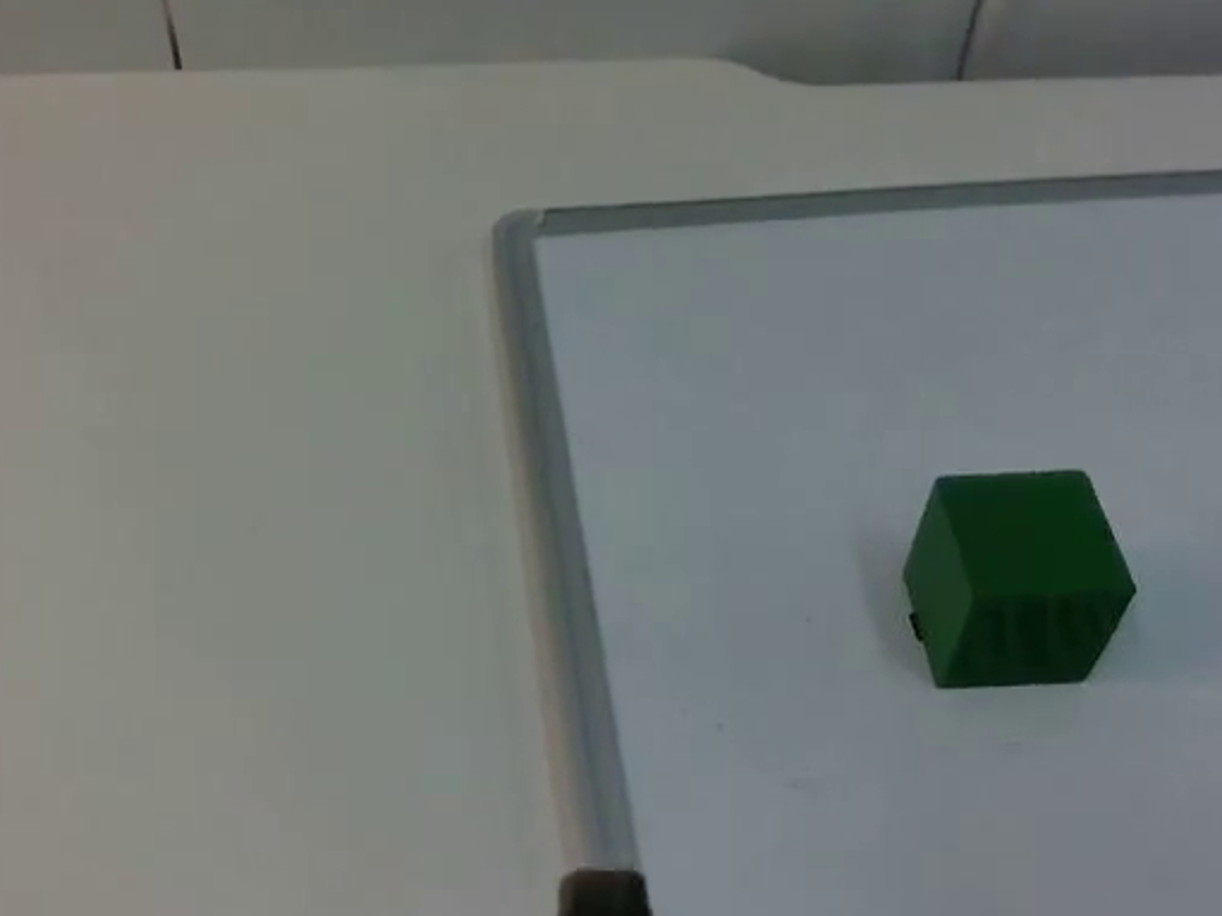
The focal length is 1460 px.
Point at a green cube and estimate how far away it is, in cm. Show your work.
Pixel: (1017, 579)
Opposite edges: (907, 584), (1129, 573)
Size in the image = sqrt((1129 - 907)^2 + (584 - 573)^2) = 222 px
Real size: about 7.1 cm
Distance from the camera = focal length * real size / size in the image = 1460 * 7.1 / 222 = 46.7 cm
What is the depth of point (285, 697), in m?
0.480
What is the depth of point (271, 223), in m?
0.642
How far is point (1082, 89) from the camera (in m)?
0.720
